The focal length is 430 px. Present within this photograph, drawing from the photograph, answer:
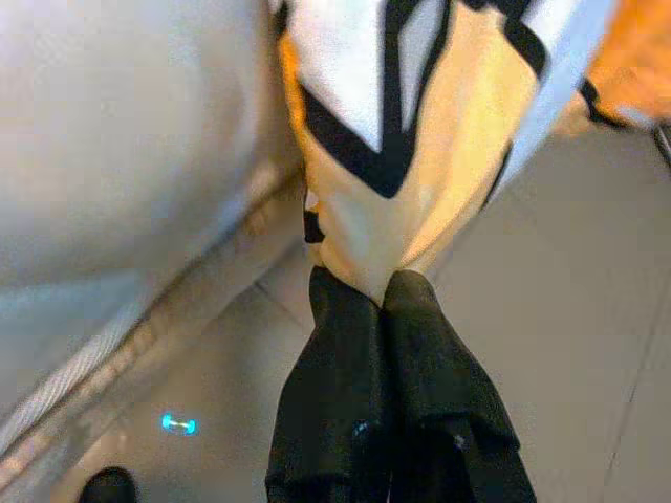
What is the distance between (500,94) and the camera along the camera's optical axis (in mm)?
101

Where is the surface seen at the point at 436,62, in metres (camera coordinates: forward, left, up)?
(0.078, -0.018, 0.035)

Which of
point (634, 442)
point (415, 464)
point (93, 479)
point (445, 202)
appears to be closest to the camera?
point (415, 464)

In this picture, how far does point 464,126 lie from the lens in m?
0.095

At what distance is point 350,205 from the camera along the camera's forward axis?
72mm

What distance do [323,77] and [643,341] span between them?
1.125 meters

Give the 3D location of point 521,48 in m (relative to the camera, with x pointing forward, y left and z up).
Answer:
(0.102, -0.044, 0.049)

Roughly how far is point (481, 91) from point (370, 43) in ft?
0.139

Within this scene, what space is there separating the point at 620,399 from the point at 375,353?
3.415 feet

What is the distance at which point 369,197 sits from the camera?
2.80 inches

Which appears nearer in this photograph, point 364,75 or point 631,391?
point 364,75

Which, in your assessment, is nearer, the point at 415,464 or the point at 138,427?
the point at 415,464

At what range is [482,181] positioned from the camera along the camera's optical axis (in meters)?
0.108

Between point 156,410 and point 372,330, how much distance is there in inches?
21.17

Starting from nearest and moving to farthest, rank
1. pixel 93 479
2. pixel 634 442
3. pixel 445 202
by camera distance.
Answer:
pixel 445 202
pixel 93 479
pixel 634 442

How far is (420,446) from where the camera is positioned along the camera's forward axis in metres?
0.059

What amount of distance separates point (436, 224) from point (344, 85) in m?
0.042

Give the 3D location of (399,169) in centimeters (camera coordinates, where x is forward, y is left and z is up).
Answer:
(7.1, -1.0, 1.4)

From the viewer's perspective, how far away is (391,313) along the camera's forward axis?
75mm

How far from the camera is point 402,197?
75 millimetres

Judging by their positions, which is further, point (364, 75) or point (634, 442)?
point (634, 442)

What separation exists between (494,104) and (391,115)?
0.046m

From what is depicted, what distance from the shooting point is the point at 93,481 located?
1.573 ft
